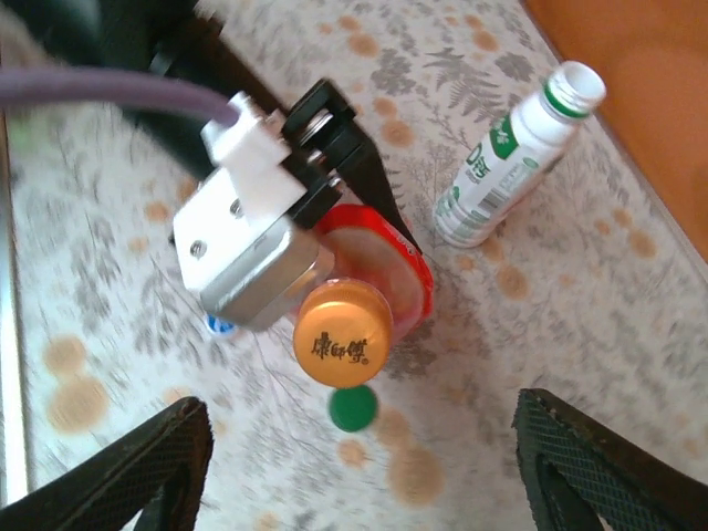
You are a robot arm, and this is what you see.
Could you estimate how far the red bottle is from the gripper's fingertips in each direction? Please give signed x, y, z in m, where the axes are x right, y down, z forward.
(0.008, -0.035, 0.069)
